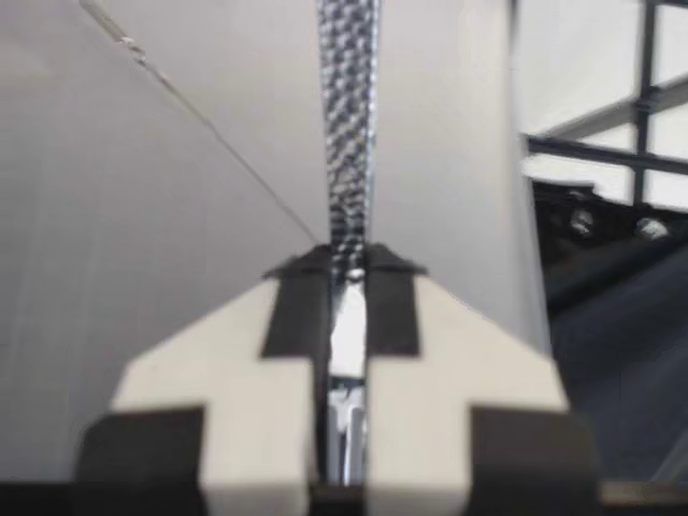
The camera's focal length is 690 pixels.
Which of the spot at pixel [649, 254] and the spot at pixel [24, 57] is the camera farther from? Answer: the spot at pixel [649, 254]
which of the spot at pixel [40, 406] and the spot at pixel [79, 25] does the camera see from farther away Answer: the spot at pixel [79, 25]
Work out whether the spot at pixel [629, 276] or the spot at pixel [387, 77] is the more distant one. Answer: the spot at pixel [629, 276]
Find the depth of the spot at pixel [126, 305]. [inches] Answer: 22.5 inches
